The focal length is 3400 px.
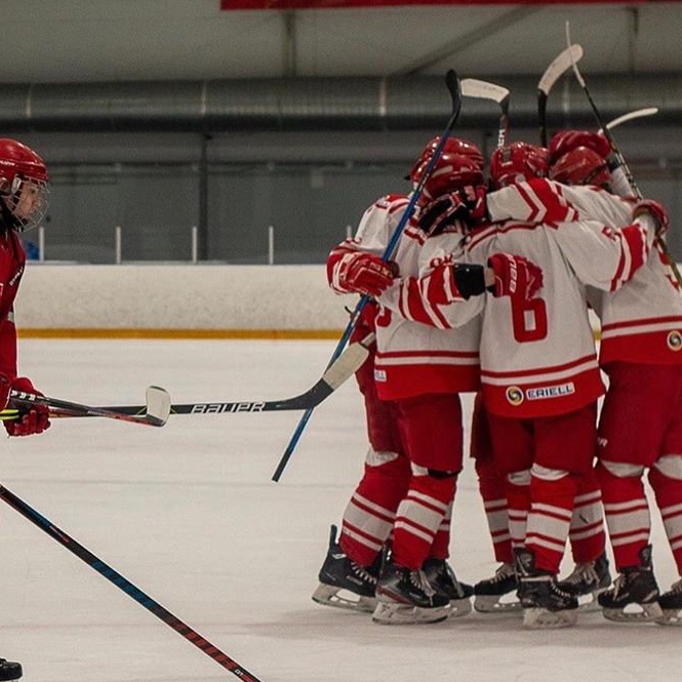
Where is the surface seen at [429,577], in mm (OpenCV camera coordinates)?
(203, 545, 7824)

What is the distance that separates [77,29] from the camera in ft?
127

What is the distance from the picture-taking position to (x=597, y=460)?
26.2ft

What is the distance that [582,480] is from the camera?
765cm

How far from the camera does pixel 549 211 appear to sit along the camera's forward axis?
294 inches

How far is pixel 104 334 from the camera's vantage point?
2703 centimetres

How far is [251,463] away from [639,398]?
5339 millimetres

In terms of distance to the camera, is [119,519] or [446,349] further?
[119,519]

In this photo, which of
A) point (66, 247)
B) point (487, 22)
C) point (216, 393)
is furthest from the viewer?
point (487, 22)

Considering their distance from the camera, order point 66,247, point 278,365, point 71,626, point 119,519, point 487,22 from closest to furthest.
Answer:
point 71,626, point 119,519, point 278,365, point 66,247, point 487,22

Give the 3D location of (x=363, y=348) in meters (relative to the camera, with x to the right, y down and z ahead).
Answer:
(0.05, 0.02, 7.58)

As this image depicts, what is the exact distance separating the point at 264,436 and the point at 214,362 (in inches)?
294

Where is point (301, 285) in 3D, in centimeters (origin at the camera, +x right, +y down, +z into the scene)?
(-32, -44, 2688)

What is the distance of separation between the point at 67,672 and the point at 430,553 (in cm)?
155

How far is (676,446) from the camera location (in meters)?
7.65

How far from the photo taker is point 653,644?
7091 mm

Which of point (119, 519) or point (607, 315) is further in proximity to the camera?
point (119, 519)

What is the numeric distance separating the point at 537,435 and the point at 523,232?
455 millimetres

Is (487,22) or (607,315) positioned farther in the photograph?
(487,22)

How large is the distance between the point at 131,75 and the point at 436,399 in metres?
30.8

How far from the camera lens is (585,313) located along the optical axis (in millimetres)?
7746

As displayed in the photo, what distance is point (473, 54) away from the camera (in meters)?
37.3

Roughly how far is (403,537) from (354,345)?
0.47 metres
